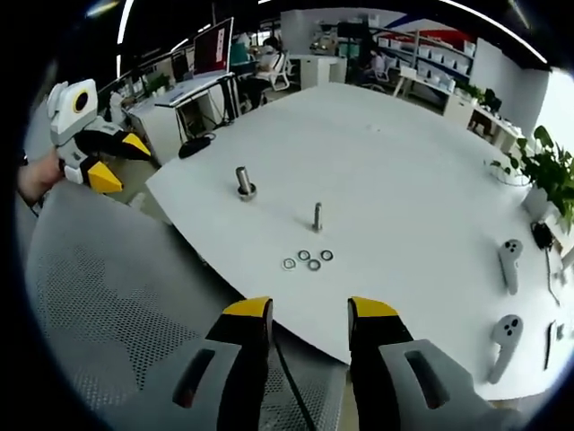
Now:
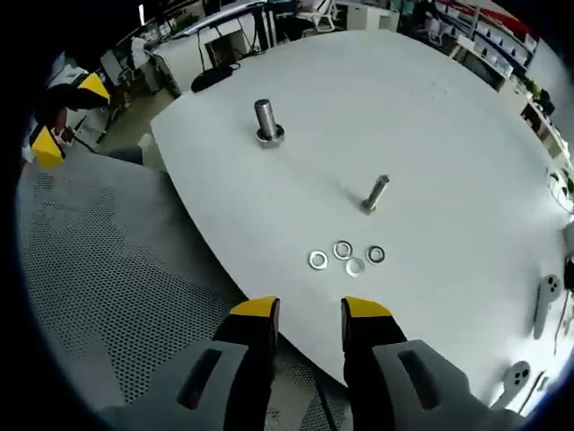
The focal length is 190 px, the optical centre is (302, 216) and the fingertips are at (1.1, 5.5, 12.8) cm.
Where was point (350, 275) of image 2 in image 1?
[311, 270]
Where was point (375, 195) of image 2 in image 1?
[317, 218]
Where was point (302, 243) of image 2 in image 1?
[277, 256]
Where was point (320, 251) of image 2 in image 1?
[289, 259]
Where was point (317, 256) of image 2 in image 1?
[287, 262]
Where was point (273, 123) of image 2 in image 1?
[248, 182]
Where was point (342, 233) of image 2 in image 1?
[301, 245]
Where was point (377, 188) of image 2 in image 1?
[316, 212]
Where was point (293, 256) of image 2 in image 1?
[272, 264]
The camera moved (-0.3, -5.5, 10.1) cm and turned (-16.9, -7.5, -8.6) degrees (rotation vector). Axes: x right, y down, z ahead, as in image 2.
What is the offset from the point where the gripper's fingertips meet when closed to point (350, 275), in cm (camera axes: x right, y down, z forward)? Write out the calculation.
Match in image 1: (311, 270)
Lens distortion: small
Corrected for the turn = (311, 270) rotated by (16.9, 7.5, 8.6) degrees = (332, 216)
Shift in y = 216 - 275 = -59 px
Pixels from centre = 216 - 216 = 0 px
Depth = (focal length · move down - pixels from centre · move ahead) / shift = (190 · (-5.5) - 0 · 10.1) / (-59) = (-1045 - 0) / (-59) = -1045 / (-59) = 17.7 cm
Right of the camera ≈ 4.7 cm
Down from the camera ≈ 5.8 cm
From the fingertips = (right, down, depth) - fingertips = (4.7, 5.8, 17.7) - (1.1, 5.5, 12.8) = (3.6, 0.3, 4.9) cm
If I closed now, would that point be between the fingertips? no
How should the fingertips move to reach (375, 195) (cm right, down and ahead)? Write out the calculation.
Match in image 1: (317, 218)
Lens distortion: too large to triangulate
Estimated depth ≈ 16.4 cm
Right of the camera ≈ 6.6 cm
Down from the camera ≈ -1.9 cm
From the fingertips = (right, down, depth) - fingertips = (6.6, -1.9, 16.4) - (1.1, 5.5, 12.8) = (5.5, -7.4, 3.6) cm
If I closed now, would that point be between the fingertips? no
